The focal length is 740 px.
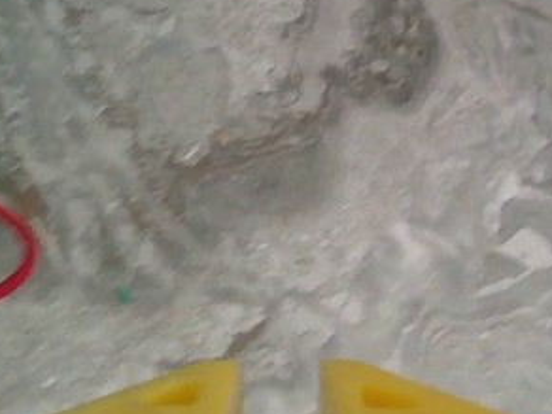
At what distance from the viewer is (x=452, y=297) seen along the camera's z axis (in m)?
0.291

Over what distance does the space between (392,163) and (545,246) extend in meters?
0.083

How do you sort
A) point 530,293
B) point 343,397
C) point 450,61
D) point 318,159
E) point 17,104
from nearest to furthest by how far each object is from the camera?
point 343,397 < point 17,104 < point 318,159 < point 530,293 < point 450,61

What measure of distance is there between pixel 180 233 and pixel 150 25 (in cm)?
8.9

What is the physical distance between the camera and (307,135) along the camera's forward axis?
29.5 cm

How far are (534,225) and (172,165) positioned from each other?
175mm

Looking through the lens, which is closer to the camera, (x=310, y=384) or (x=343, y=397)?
(x=343, y=397)

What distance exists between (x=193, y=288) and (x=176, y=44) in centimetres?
10.1

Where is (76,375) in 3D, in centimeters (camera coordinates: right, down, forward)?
(-5.4, 4.5, 20.6)

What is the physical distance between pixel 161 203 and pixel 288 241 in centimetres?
4.8

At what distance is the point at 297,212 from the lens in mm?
274

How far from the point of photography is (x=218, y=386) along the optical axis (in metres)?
0.084

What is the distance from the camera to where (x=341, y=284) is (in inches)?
10.51

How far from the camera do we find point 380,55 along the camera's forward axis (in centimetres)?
34.6

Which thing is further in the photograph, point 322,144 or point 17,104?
point 322,144

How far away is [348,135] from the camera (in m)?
0.307

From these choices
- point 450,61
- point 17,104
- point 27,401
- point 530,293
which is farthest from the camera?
point 450,61

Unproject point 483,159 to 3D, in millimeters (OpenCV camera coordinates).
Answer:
(96, -22, 344)

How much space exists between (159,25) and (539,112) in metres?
0.214

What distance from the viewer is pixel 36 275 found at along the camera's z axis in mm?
214

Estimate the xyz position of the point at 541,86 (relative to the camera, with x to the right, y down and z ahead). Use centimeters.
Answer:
(14.7, -6.7, 40.6)

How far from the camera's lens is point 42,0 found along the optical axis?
262 millimetres
